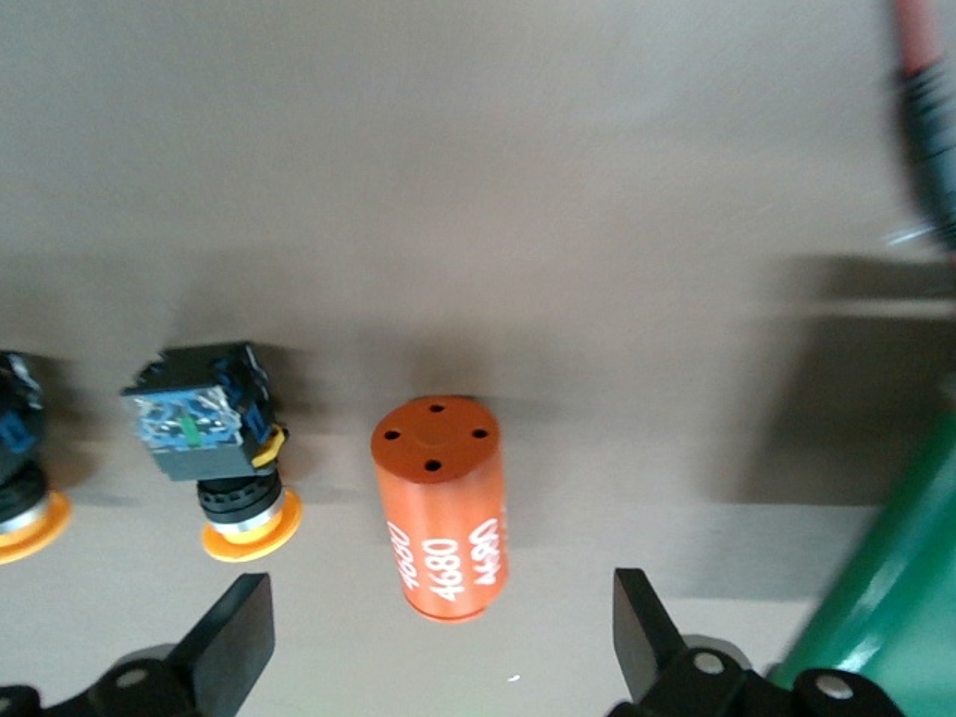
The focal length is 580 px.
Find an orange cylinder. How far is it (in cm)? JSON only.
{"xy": [436, 447], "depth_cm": 19.8}
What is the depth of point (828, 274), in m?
0.19
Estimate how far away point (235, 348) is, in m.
0.20
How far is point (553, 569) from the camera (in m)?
0.28
